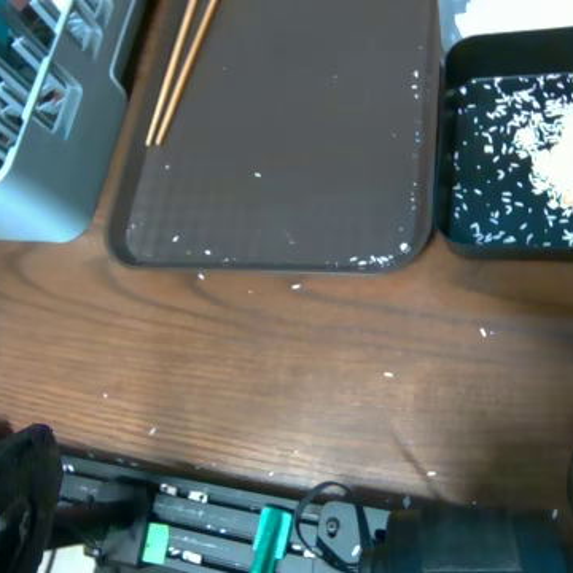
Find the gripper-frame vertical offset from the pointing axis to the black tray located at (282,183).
Down by 3.8 cm.
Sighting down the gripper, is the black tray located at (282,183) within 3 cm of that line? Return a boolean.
False
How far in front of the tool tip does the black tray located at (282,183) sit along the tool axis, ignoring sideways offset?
Approximately 38.2 cm.
